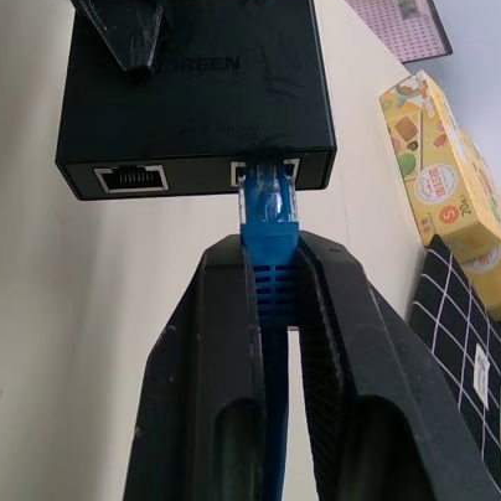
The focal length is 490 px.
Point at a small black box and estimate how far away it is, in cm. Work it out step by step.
Pixel: (234, 93)
Opposite edges: (64, 99), (326, 87)
Size in pixels = √((326 - 64)² + (99 - 87)²) = 262 px
Real size ≈ 5.9 cm
Depth = focal length · real size / size in pixels = 490 · 5.9 / 262 = 11.0 cm
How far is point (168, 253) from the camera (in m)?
0.234
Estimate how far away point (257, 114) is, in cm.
10.5
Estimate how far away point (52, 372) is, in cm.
17.1
